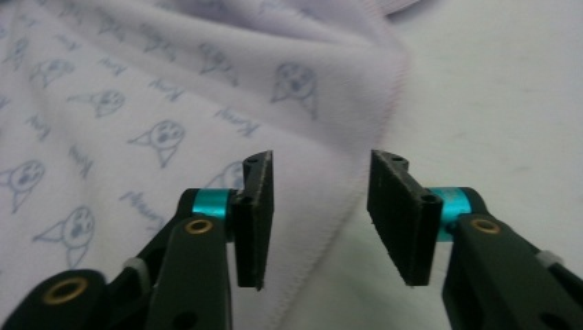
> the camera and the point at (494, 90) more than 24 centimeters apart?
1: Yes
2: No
2: No
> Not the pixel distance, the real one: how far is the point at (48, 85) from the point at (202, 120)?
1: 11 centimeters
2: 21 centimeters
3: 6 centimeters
1: 11 centimeters
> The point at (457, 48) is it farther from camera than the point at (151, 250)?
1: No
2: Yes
2: Yes
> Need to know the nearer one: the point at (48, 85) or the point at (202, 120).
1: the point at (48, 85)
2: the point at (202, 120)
2: the point at (202, 120)
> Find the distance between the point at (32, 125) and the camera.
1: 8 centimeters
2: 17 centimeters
2: 17 centimeters
